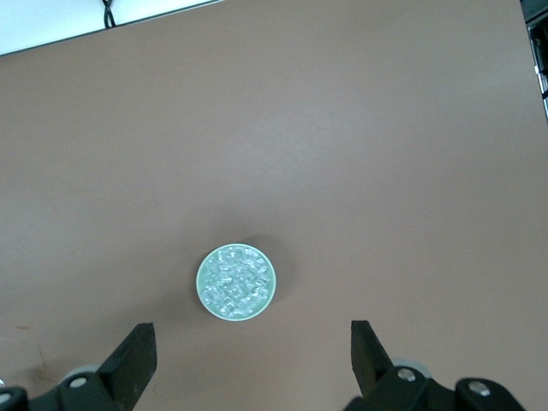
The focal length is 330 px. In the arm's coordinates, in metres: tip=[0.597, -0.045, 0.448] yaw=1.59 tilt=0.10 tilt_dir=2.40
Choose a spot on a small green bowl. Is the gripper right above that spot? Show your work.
Small green bowl: pixel (236, 274)
Where the gripper would land: (251, 228)
Error right in the image ~ -0.026 m
Error up in the image ~ -0.077 m
Image right, in the arm's axes = (cos(yaw), sin(yaw)) = (cos(1.59), sin(1.59)) = (-0.019, 1.000)
Image up, in the arm's axes = (-sin(yaw), cos(yaw)) = (-1.000, -0.019)
Move = error right * image right + error up * image up = -0.026 * (-0.019, 1.000) + (-0.077) * (-1.000, -0.019) = (0.077, -0.025) m
New position = tip + move = (0.597, -0.045) + (0.077, -0.025) = (0.674, -0.070) m
Distance to move = sqrt(0.077**2 + (-0.025)**2) = 0.081 m
Lined up (within 0.02 m)? 0.081 >= 0.02, so no
